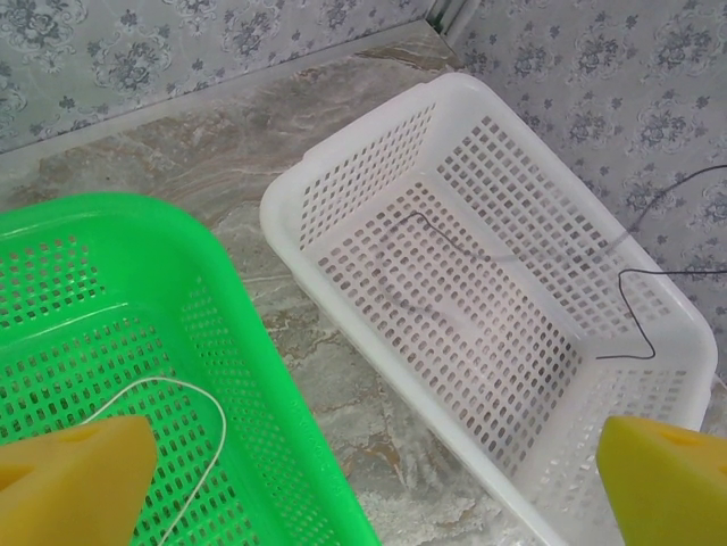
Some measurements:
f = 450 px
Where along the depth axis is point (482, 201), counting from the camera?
Point (482, 201) sits about 17.9 inches away.

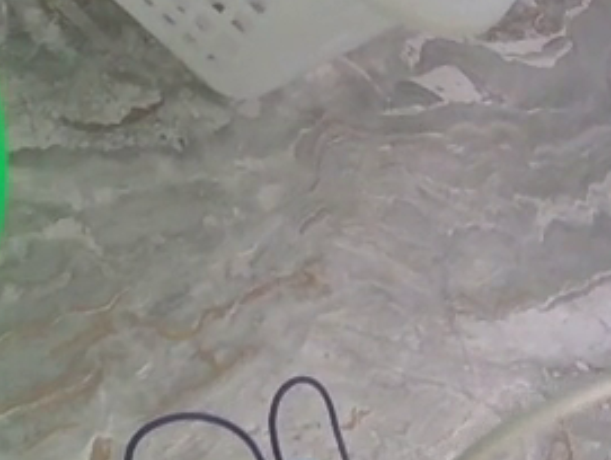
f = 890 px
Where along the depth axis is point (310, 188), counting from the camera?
Point (310, 188) sits about 12.7 inches away.

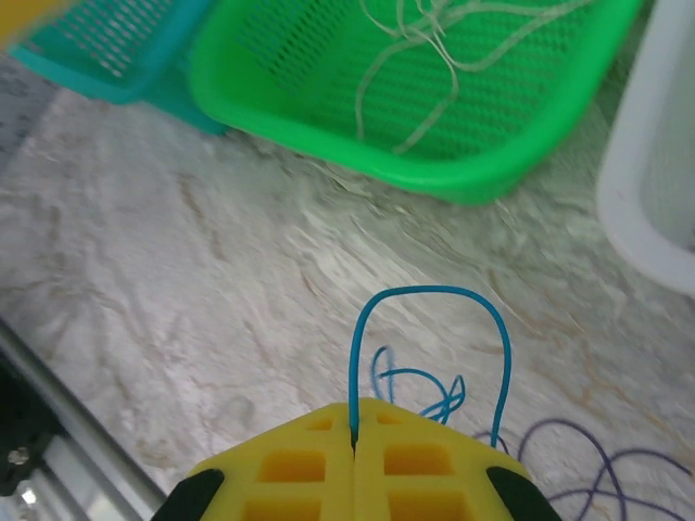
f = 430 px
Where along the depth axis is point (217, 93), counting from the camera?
Point (217, 93) sits about 11.1 inches away.

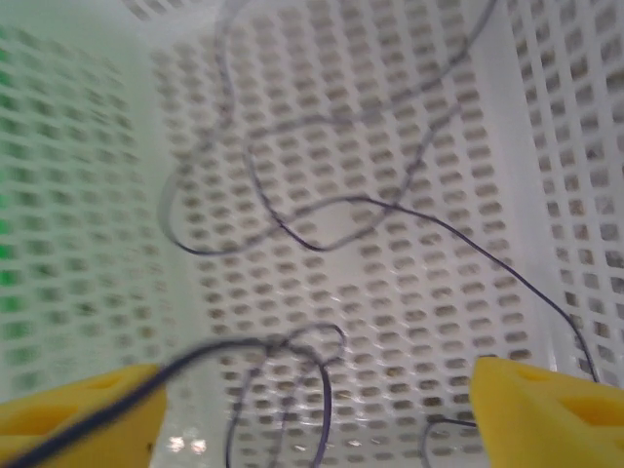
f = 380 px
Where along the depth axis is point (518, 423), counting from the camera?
Point (518, 423) sits about 2.9 inches away.

